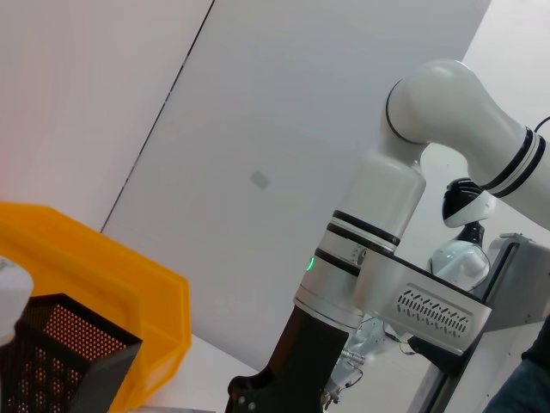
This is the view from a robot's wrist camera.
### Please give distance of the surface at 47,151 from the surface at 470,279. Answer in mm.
1557

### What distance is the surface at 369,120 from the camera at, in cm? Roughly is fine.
81

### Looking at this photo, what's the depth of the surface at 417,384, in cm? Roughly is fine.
226

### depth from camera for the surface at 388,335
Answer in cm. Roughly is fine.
185

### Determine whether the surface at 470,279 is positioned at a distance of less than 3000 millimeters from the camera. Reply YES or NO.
YES

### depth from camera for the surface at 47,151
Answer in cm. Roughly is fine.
62

